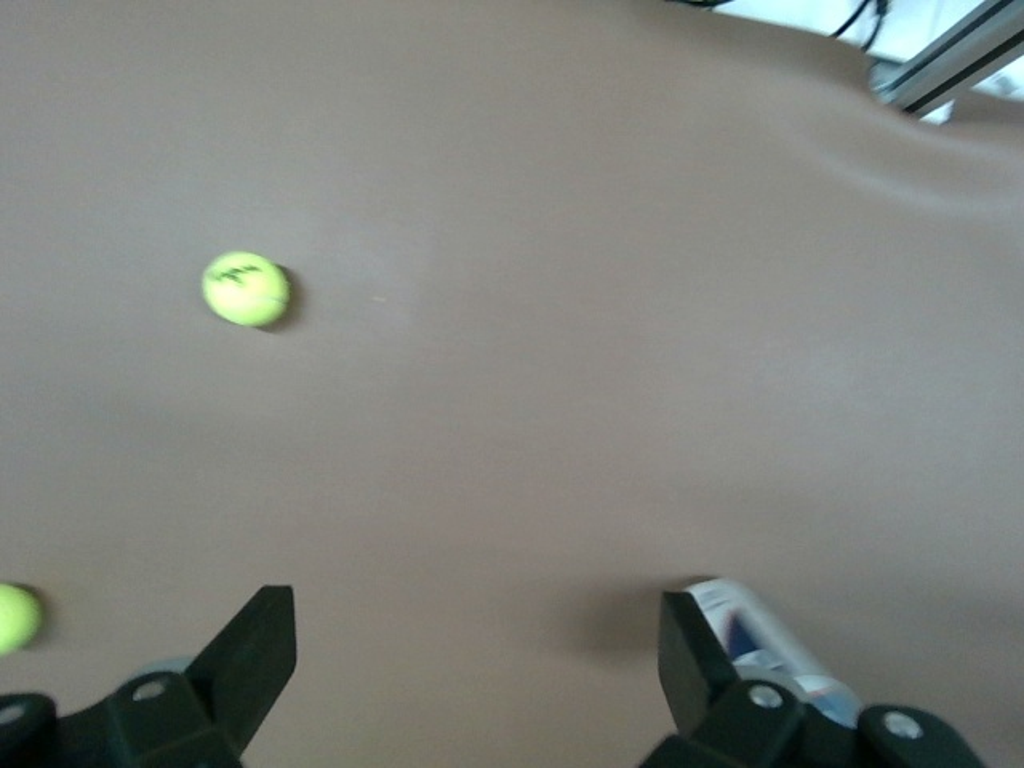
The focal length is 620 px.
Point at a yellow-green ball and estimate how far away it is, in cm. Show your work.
Location: (244, 284)
Opposite edges: (204, 288), (288, 288)
Span in the image = 288 - 204 = 84 px
Real span: about 7.5 cm
Depth = focal length * real span / span in the image = 620 * 7.5 / 84 = 55.4 cm
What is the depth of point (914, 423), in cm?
61.7
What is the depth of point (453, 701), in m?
0.64
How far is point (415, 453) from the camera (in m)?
0.63
